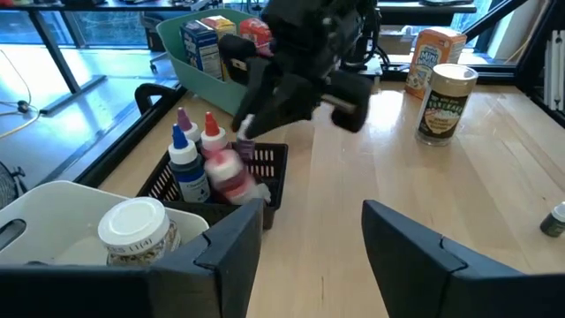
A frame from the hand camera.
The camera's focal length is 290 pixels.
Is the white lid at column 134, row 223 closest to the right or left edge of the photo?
Left.
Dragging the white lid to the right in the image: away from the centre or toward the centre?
Toward the centre.
